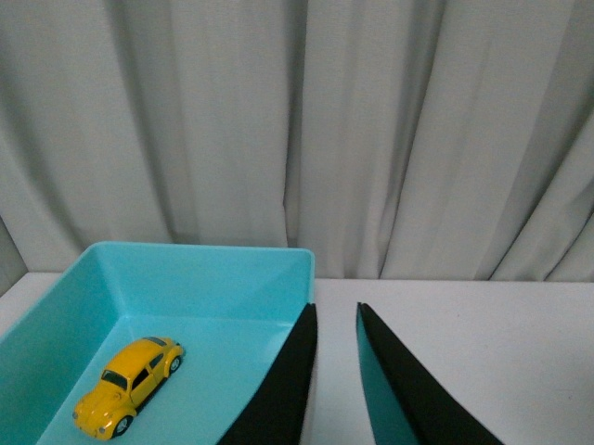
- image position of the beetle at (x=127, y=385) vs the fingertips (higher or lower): lower
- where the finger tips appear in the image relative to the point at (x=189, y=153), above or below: below
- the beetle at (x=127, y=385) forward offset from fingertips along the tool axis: 0.13 metres
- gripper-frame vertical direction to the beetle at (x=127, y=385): down
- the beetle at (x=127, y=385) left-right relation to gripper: left
